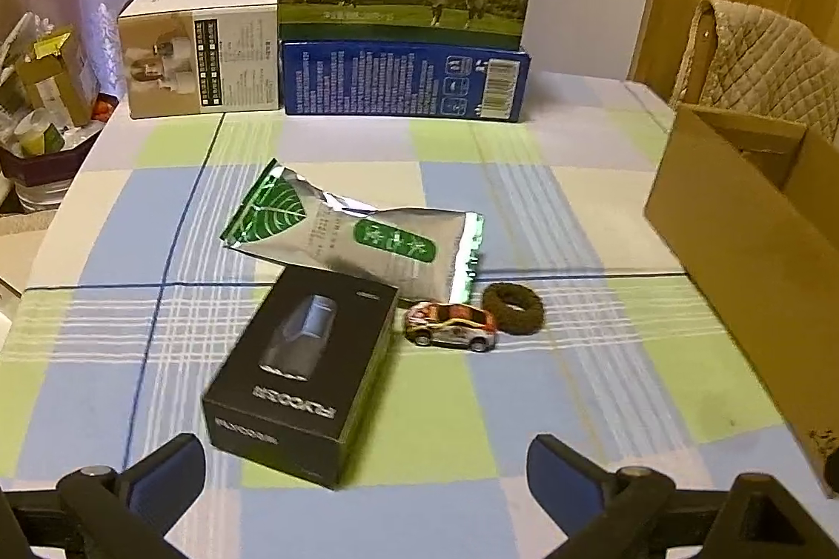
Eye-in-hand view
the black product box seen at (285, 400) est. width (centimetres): 8.1
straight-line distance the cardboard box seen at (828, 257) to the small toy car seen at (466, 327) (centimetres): 26.5
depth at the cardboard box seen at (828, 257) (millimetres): 275
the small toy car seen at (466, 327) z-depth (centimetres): 36.8
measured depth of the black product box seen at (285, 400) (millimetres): 283
